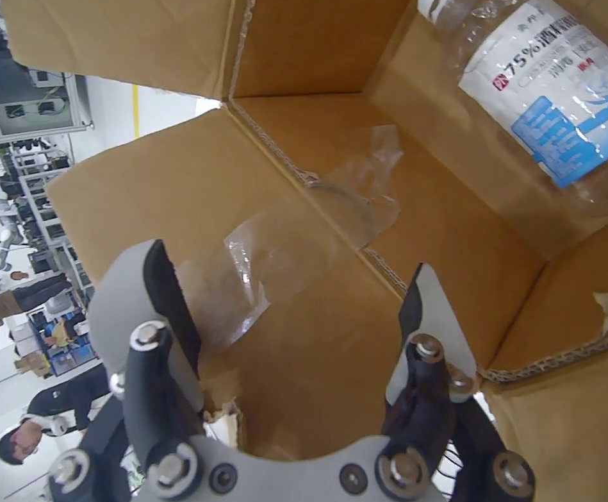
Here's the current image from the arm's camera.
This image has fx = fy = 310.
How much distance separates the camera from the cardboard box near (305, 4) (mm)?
183
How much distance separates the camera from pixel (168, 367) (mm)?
75
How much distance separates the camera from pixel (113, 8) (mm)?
149
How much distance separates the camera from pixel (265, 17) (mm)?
177
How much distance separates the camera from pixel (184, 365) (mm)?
81
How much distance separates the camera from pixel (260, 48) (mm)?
192
